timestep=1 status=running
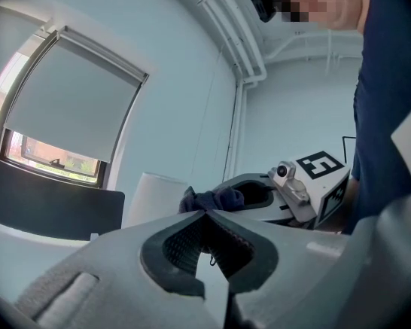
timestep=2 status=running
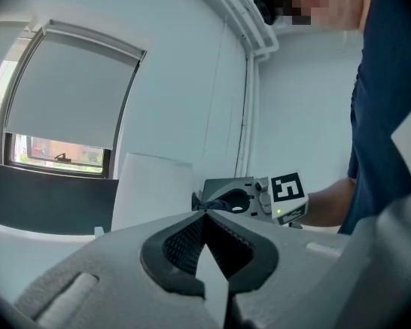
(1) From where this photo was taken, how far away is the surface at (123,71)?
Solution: 48.7 cm.
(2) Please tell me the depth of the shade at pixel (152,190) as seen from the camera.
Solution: 16.5 cm.
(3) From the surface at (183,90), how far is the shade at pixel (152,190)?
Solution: 72.8 cm.
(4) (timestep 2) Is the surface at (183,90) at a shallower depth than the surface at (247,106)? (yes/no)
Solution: Yes.
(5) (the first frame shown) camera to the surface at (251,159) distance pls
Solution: 140.1 cm.
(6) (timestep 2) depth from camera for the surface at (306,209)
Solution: 15.1 cm.
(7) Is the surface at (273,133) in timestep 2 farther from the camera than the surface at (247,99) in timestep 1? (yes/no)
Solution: No.
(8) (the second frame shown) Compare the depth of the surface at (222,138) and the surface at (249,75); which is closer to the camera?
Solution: The surface at (222,138).
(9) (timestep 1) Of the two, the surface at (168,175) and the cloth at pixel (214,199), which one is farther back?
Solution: The surface at (168,175).
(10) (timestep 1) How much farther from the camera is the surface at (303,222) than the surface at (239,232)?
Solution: 3.3 cm.
